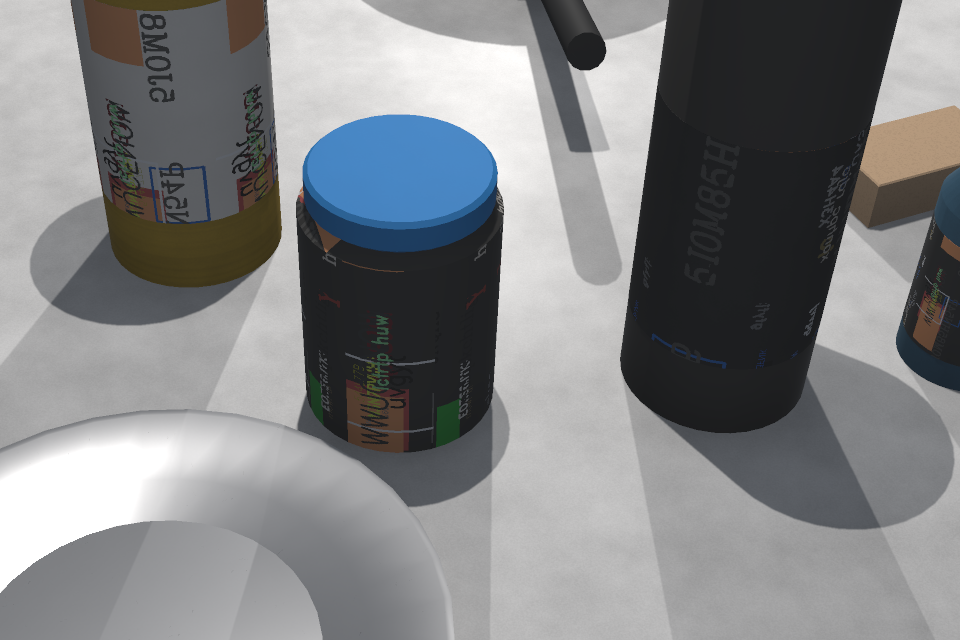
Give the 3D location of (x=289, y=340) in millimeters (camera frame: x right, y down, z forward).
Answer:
(-92, 10, 699)

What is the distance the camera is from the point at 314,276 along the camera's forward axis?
59.3 centimetres

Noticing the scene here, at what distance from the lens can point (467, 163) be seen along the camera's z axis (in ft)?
1.94

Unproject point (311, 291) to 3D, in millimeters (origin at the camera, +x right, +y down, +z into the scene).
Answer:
(-70, -12, 602)

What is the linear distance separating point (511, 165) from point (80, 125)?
0.811 feet

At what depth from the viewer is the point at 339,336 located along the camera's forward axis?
1.975 ft

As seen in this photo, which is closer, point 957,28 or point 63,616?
point 63,616

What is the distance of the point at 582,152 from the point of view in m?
0.83

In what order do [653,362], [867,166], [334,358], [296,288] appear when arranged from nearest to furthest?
[334,358]
[653,362]
[296,288]
[867,166]

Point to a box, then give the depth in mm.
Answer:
(906, 166), 778 mm

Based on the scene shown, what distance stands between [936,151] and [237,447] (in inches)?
16.38

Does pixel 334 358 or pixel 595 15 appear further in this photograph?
pixel 595 15

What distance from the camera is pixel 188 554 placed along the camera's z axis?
23.35 inches

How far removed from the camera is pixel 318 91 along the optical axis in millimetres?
865

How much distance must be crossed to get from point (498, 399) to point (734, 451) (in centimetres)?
11.0

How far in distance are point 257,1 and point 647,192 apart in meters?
0.20

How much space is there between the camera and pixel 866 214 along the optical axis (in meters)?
0.78

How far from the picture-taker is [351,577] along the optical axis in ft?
1.90
